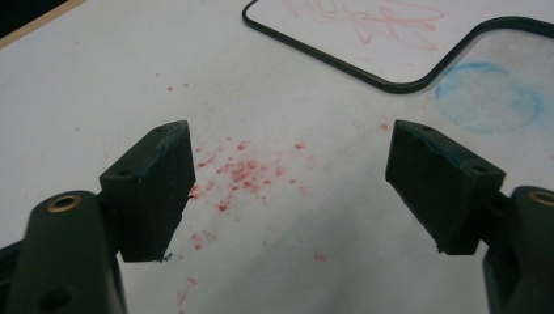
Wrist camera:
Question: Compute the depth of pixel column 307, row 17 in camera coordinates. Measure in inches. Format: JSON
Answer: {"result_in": 8.2}

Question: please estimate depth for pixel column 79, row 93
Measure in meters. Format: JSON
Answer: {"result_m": 0.224}

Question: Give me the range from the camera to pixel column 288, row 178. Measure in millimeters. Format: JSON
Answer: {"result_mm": 142}

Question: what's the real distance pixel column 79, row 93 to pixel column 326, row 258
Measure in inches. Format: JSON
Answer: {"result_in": 8.9}

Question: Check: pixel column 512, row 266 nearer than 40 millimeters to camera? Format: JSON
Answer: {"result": false}

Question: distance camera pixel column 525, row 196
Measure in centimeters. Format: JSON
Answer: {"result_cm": 7.0}

